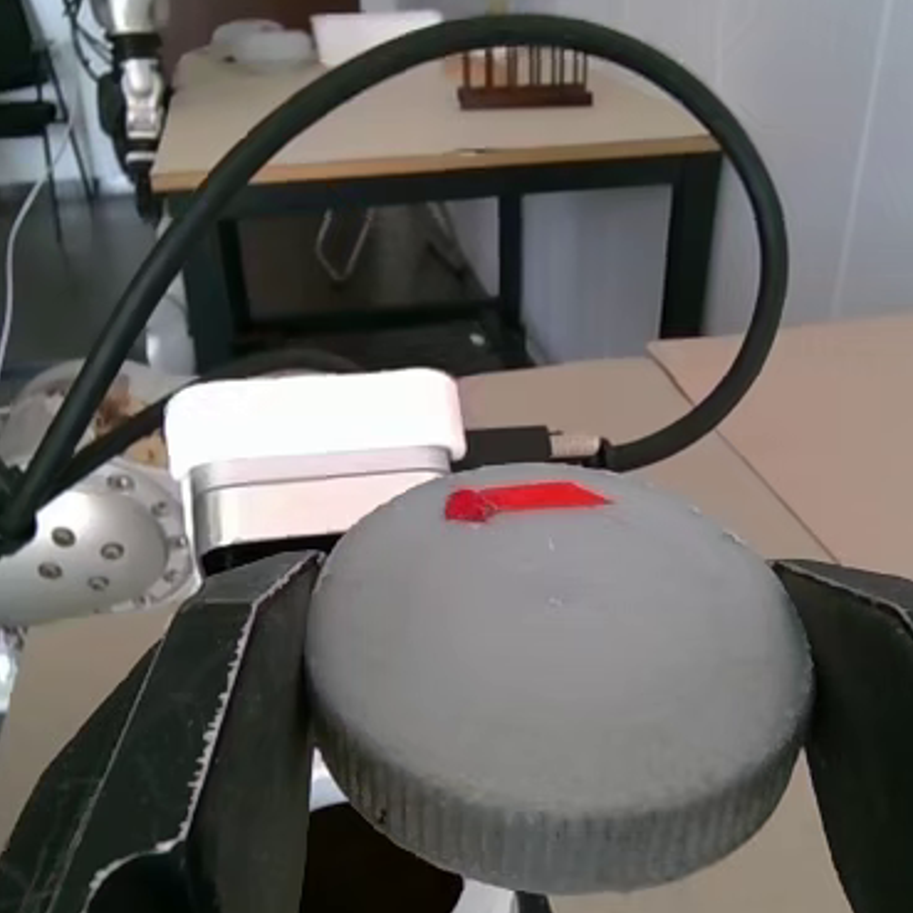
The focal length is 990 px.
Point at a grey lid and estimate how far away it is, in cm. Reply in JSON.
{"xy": [565, 691], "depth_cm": 8.4}
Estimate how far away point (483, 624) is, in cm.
9.0
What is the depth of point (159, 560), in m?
0.253
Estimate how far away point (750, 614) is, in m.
0.094
